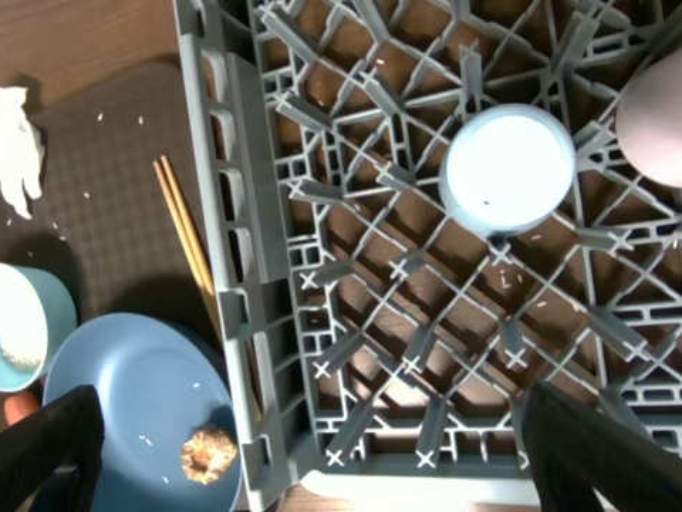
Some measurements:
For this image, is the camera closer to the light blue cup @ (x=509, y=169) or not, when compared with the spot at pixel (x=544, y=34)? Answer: yes
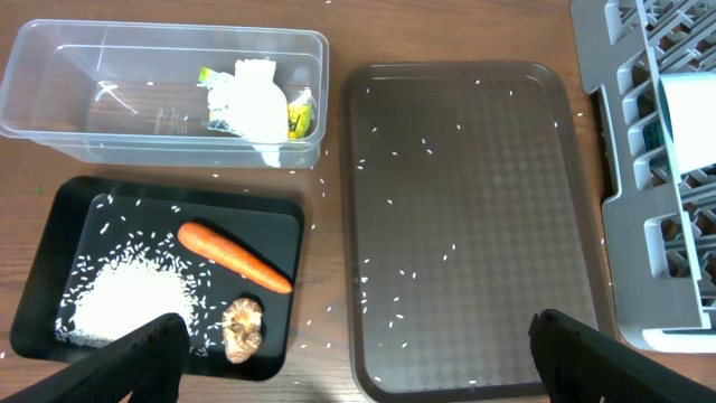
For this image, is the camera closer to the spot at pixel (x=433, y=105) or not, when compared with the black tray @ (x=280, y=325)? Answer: no
